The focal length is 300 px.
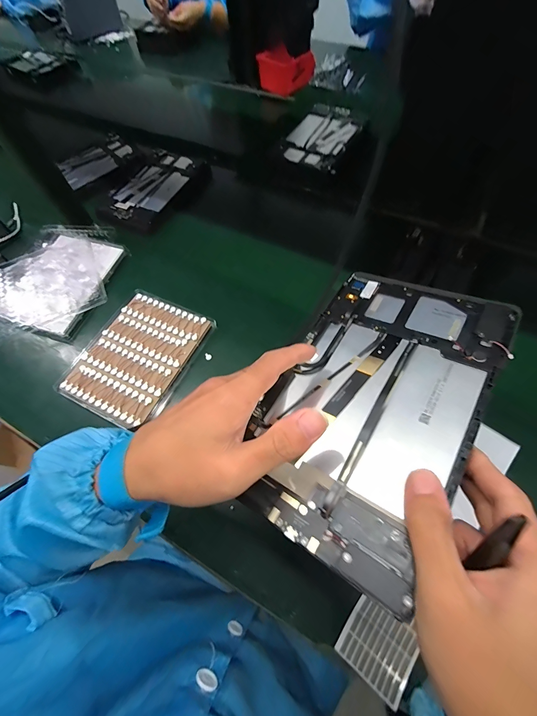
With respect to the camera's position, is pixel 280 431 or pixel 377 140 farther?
pixel 377 140

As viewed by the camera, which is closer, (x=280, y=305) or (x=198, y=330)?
(x=198, y=330)

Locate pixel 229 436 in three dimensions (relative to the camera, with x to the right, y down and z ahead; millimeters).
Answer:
(-24, 48, 184)

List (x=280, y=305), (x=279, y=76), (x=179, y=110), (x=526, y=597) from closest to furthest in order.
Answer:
(x=526, y=597) → (x=280, y=305) → (x=279, y=76) → (x=179, y=110)

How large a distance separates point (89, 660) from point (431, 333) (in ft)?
1.142

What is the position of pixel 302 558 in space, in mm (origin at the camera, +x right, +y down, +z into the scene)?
(41, 240, 363)

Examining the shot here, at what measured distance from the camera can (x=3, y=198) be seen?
2.380 ft

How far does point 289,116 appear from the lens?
764 millimetres

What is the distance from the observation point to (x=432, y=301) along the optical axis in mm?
278

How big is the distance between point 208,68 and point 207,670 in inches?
66.97

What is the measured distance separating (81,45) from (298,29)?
3.261 ft

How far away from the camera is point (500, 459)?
0.384 m

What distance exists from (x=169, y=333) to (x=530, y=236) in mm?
677

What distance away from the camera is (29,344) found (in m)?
0.534

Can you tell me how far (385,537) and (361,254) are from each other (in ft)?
2.114

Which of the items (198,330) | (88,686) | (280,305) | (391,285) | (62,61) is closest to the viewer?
(88,686)

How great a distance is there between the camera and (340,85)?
89.5 centimetres

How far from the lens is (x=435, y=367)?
0.789 ft

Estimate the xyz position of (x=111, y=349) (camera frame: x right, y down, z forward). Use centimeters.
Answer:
(-25.5, -1.4, 49.2)

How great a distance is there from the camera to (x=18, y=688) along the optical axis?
17.5 centimetres

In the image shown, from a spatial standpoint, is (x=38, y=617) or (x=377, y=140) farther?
(x=377, y=140)

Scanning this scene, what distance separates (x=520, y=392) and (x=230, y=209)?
2.346 ft

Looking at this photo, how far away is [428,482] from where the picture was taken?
0.184m
